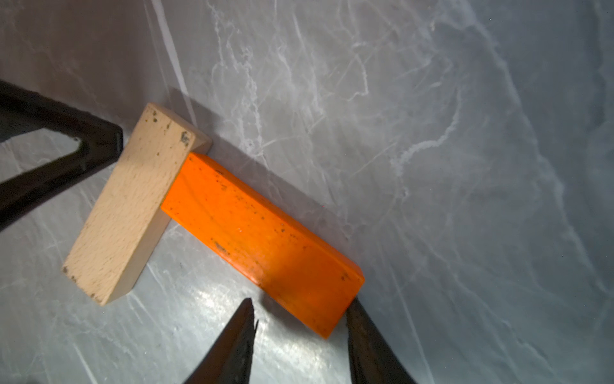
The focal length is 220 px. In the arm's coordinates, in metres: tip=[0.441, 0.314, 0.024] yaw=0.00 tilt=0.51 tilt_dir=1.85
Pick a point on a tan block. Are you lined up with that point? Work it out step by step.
Tan block: at (139, 199)
Going straight down, the gripper lands at: (301, 310)
Error right in the picture ≈ -0.077 m
Error up in the picture ≈ 0.045 m
Picture right, in the arm's axes = (cos(yaw), sin(yaw)) = (cos(0.00), sin(0.00)) = (1.000, 0.000)
Picture up, in the arm's axes = (-sin(yaw), cos(yaw)) = (0.000, 1.000)
Move = error right × picture right + error up × picture up = -0.077 × (1.000, 0.000) + 0.045 × (0.000, 1.000) = (-0.077, 0.045) m
Goal = tip + move = (0.441, 0.314) + (-0.077, 0.045) = (0.364, 0.359) m
Length of the move = √((-0.077)² + 0.045²) = 0.089 m
Lined up (within 0.02 m)? 0.089 ≥ 0.02, so no
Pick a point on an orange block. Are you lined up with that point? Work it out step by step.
Orange block: at (258, 240)
Going straight down, the gripper lands at: (301, 310)
Error right in the picture ≈ -0.018 m
Error up in the picture ≈ 0.029 m
Picture right, in the arm's axes = (cos(yaw), sin(yaw)) = (cos(0.00), sin(0.00)) = (1.000, 0.000)
Picture up, in the arm's axes = (-sin(yaw), cos(yaw)) = (0.000, 1.000)
Move = error right × picture right + error up × picture up = -0.018 × (1.000, 0.000) + 0.029 × (0.000, 1.000) = (-0.018, 0.029) m
Goal = tip + move = (0.441, 0.314) + (-0.018, 0.029) = (0.423, 0.343) m
Length of the move = √((-0.018)² + 0.029²) = 0.034 m
Lined up (within 0.02 m)? 0.034 ≥ 0.02, so no
